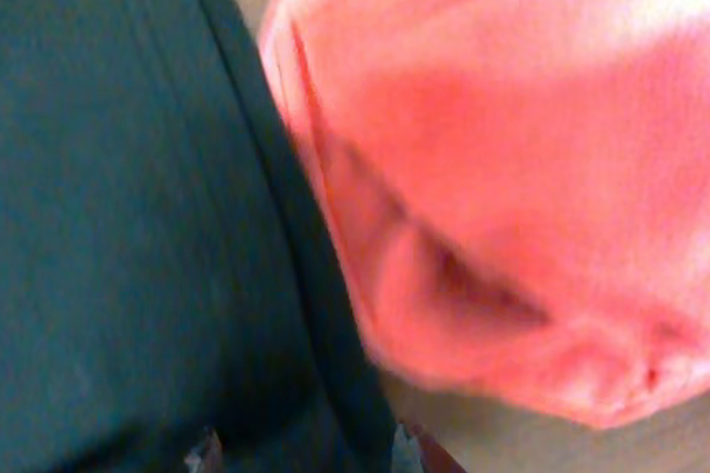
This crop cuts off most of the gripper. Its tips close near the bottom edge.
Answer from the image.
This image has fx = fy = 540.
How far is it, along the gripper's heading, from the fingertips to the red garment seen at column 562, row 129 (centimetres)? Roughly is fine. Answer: ~4 cm
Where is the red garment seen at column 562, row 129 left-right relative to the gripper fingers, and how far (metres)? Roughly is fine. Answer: right 0.05 m
